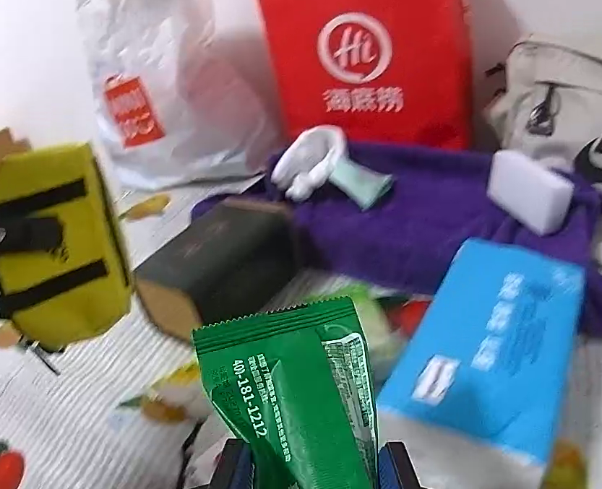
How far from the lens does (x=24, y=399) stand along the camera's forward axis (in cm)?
30.9

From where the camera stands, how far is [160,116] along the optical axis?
521mm

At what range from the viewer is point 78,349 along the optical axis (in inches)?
14.02

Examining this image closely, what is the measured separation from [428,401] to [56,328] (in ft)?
0.620

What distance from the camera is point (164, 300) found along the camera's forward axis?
0.311 meters

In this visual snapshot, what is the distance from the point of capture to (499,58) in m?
0.526

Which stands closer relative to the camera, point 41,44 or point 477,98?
point 477,98

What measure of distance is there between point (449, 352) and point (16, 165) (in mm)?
241

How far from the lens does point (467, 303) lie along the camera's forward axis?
235 mm

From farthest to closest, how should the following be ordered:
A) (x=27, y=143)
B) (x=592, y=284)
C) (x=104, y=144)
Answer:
(x=27, y=143) → (x=104, y=144) → (x=592, y=284)

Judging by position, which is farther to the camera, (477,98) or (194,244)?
(477,98)

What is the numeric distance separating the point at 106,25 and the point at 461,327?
0.517 m

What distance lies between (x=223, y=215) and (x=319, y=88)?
249 millimetres

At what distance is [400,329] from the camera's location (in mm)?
309

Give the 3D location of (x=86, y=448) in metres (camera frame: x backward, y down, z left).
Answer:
(-0.257, 0.133, 0.151)

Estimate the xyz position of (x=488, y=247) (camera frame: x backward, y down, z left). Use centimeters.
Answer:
(-27.6, -0.2, -12.3)

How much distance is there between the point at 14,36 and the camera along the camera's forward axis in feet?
2.506

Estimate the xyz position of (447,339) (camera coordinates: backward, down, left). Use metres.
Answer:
(-0.215, 0.047, -0.075)

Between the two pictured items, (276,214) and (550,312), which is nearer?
(550,312)

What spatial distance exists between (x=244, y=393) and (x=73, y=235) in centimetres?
14.8

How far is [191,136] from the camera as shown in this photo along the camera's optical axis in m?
0.538

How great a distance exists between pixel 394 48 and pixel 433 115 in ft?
0.292

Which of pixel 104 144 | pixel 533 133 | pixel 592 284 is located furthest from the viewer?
pixel 104 144
